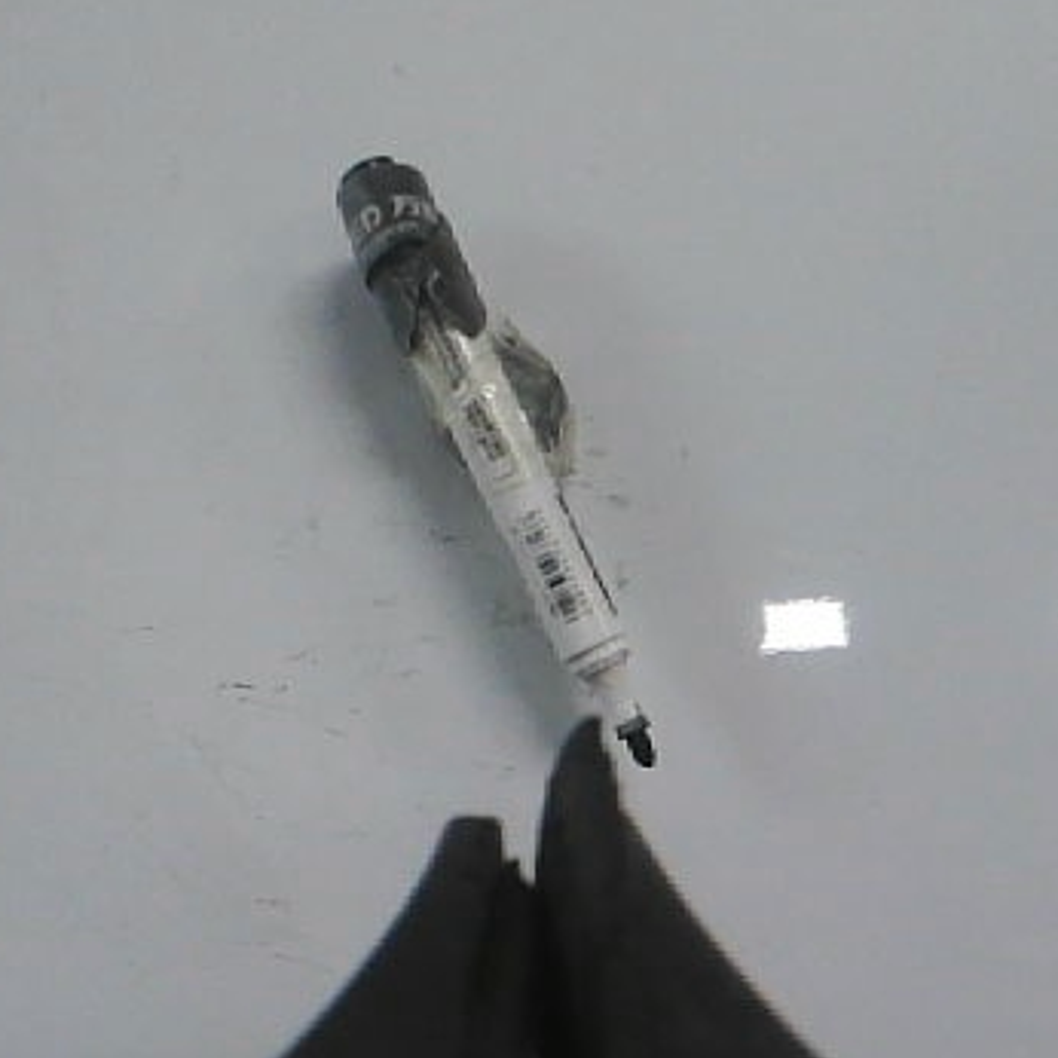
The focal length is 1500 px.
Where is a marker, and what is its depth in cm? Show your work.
Position in the image: (493, 389)
Edges: (372, 160), (629, 653)
Size in the image = sqrt((629 - 372)^2 + (653 - 160)^2) = 556 px
Real size ≈ 11.5 cm
Distance = focal length * real size / size in the image = 1500 * 11.5 / 556 = 31.0 cm
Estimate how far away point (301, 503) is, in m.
0.334
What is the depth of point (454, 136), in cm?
34.2
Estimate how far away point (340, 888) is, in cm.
32.2
